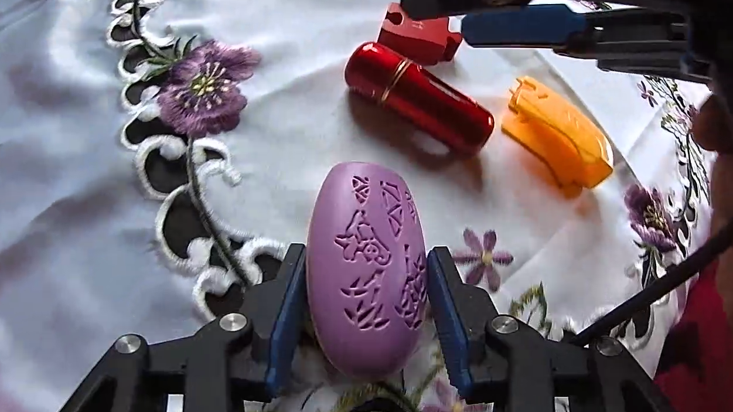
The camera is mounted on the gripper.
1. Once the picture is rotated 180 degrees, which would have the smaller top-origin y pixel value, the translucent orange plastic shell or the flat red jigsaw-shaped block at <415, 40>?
The translucent orange plastic shell.
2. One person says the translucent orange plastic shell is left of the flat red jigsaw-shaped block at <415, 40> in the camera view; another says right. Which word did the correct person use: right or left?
Right.
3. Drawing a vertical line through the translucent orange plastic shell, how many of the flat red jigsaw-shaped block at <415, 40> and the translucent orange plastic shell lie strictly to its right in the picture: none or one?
None.
